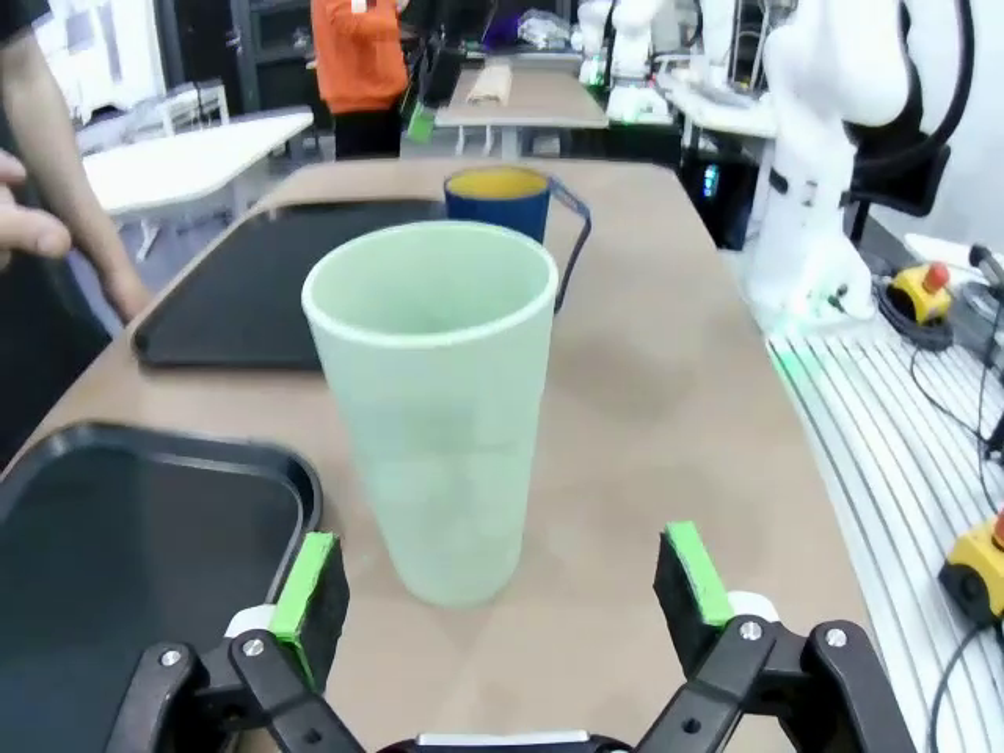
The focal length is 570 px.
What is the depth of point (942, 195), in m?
2.287
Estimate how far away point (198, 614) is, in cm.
24.4
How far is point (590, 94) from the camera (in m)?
2.039
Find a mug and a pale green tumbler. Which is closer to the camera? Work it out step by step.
Mug: at (521, 207), depth: about 37.0 cm
Pale green tumbler: at (430, 314), depth: about 24.2 cm
Depths: 24.2 < 37.0
Closer: pale green tumbler
